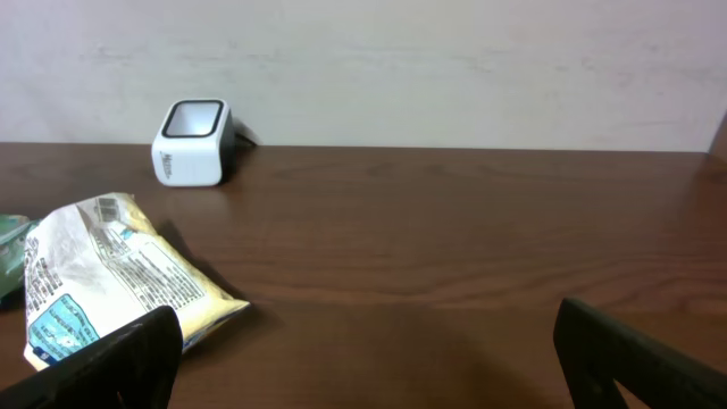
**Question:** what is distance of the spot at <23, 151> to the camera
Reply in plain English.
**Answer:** The spot at <23, 151> sits 600 mm from the camera.

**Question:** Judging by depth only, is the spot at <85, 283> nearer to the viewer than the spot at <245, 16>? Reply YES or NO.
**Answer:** YES

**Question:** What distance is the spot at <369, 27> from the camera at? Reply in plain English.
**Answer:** Relative to the camera, the spot at <369, 27> sits at a depth of 522 mm.

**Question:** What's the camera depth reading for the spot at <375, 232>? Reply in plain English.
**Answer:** The camera sees the spot at <375, 232> at a depth of 413 mm.

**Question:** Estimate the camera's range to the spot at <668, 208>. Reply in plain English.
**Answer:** The spot at <668, 208> has a depth from the camera of 457 mm.

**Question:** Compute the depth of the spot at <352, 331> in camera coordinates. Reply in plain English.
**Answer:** Measured from the camera, the spot at <352, 331> is 298 mm away.

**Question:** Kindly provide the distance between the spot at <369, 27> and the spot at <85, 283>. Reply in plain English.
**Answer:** Measured in 3D, the distance from the spot at <369, 27> to the spot at <85, 283> is 455 mm.

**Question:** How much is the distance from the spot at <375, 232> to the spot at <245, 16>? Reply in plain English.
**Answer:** The 3D distance between the spot at <375, 232> and the spot at <245, 16> comes to 363 mm.

